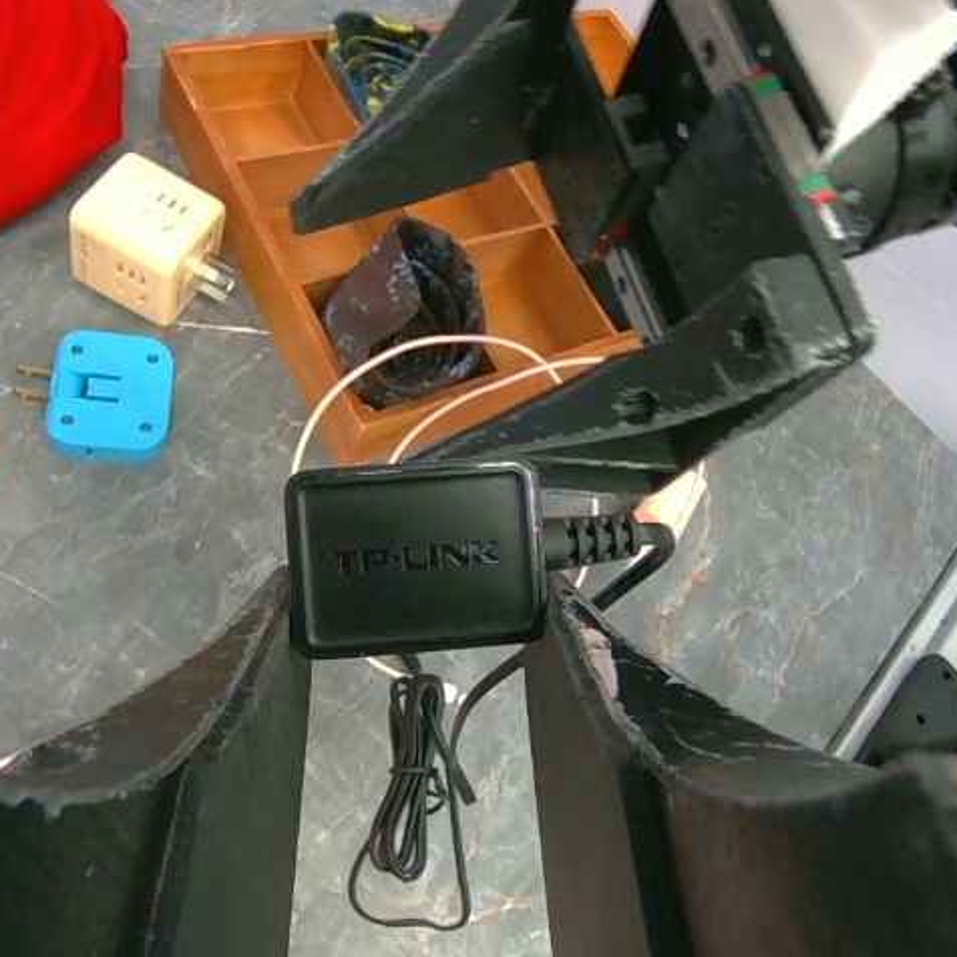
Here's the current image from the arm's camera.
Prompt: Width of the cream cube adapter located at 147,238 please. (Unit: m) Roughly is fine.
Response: 0.09 m

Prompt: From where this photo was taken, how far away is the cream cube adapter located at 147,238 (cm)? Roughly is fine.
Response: 42 cm

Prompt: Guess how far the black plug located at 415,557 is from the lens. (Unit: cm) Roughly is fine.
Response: 11 cm

